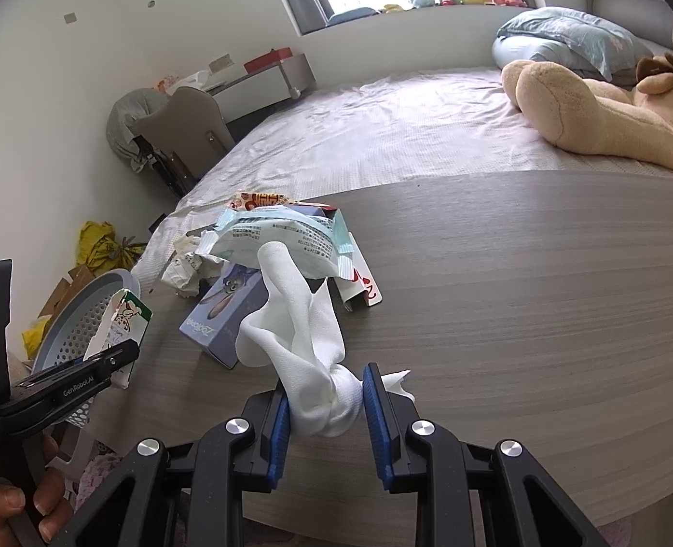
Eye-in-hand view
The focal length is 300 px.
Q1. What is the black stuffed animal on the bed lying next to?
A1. The stuffed animal is tan, not black; it's near the pillows.

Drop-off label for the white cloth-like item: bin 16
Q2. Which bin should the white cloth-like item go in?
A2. Bin 16

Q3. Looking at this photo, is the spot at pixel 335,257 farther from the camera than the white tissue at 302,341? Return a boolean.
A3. true

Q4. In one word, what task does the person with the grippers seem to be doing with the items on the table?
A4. Cleaning

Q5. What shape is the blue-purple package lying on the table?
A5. It is a rectangular box.

